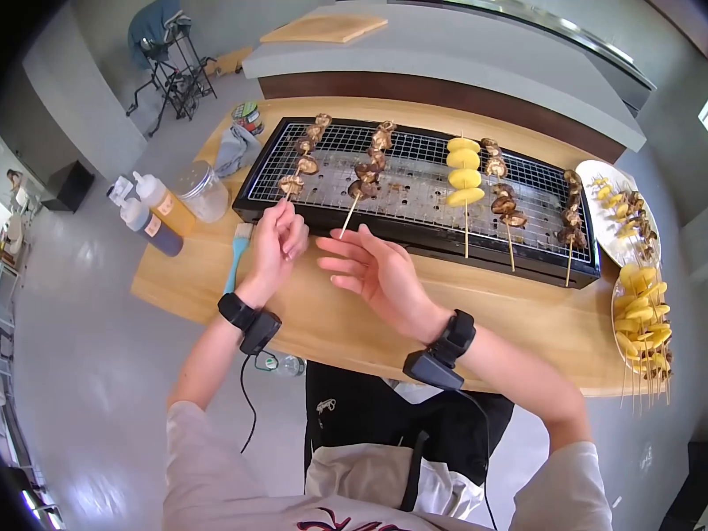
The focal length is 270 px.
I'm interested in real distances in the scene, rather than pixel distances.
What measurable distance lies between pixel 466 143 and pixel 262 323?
401mm

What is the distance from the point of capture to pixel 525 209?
41.1 cm

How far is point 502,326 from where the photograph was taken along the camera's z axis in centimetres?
34.2

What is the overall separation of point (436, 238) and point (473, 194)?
0.268 ft

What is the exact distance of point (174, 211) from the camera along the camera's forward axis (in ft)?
1.42

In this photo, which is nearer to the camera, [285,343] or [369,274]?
[369,274]

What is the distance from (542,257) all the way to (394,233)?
0.22 m

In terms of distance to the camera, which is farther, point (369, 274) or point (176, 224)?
point (176, 224)

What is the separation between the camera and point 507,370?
0.27 metres

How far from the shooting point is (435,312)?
0.926ft

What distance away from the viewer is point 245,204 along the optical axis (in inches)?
16.47

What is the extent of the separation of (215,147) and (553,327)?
2.591 feet

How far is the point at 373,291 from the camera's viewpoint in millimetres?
337

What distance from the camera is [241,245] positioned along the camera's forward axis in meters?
0.45

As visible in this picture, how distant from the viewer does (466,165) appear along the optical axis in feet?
1.21

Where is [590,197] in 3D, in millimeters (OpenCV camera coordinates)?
(507, -159, 412)

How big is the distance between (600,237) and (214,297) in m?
0.72

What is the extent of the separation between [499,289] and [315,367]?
404mm

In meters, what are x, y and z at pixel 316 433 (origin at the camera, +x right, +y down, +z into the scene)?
(-0.087, 0.355, 0.497)

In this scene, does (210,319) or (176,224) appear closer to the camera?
(210,319)

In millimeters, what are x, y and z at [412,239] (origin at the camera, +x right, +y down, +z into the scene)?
(81, -37, 373)
